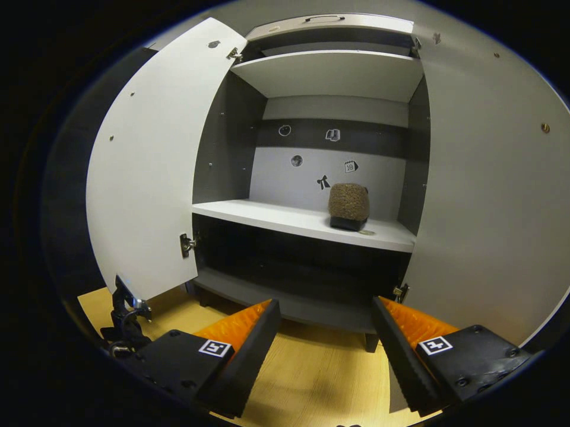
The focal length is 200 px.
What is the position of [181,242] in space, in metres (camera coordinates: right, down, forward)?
(-0.244, 0.071, 0.387)

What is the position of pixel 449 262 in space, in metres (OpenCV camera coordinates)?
(0.166, 0.058, 0.134)

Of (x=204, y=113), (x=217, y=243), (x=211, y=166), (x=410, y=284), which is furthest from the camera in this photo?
(x=217, y=243)

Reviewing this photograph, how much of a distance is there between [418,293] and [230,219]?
0.350m

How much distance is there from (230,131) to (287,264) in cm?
48.0

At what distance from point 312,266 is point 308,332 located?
231 mm

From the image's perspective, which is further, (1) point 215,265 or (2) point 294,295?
(1) point 215,265

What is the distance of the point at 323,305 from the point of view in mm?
355

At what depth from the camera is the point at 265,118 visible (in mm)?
605

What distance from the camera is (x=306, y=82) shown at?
45.0cm

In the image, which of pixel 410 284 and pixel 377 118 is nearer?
pixel 410 284

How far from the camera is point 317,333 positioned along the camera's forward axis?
396 millimetres

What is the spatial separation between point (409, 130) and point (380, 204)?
10.86 inches

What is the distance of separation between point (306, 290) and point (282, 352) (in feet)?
0.627

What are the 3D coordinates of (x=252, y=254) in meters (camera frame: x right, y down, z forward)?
(-0.112, 0.152, 0.620)

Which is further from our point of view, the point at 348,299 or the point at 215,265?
the point at 215,265

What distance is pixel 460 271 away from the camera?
109 mm

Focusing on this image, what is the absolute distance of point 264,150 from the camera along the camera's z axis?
2.029ft

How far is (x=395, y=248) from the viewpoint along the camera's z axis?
25.8cm

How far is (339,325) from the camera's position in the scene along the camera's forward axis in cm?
28.7

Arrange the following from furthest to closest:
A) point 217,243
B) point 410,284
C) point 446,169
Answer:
point 217,243 → point 410,284 → point 446,169

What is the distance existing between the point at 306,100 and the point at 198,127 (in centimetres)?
38.8

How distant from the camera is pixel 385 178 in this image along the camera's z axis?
0.488 meters
